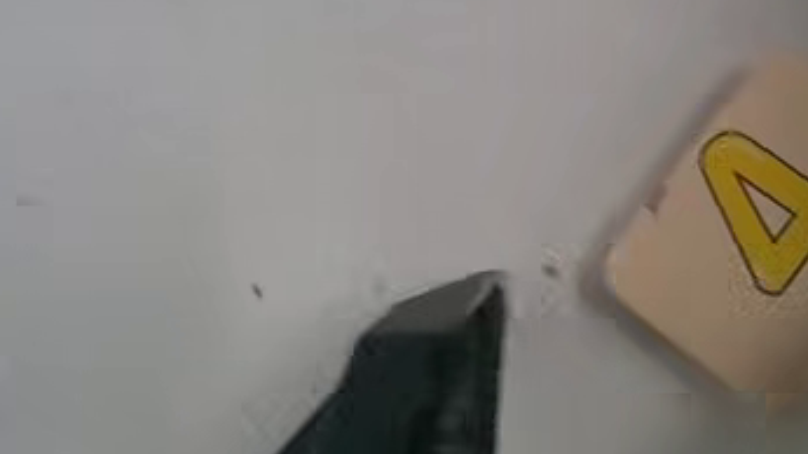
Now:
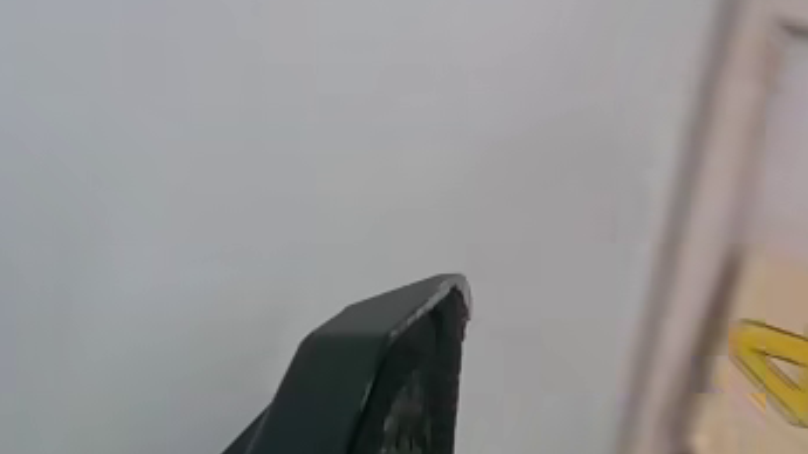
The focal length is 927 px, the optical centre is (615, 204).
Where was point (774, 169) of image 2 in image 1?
out of view
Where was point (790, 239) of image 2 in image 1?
out of view
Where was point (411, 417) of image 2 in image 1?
on the gripper
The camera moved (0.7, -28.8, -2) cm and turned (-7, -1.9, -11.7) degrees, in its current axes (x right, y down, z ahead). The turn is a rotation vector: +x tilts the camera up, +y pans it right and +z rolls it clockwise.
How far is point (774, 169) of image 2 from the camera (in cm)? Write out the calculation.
In image 1: out of view, so can't triangulate
Depth ≈ 15.7 cm
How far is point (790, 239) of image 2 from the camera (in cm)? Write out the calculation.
In image 1: out of view, so can't triangulate
Depth ≈ 15.5 cm
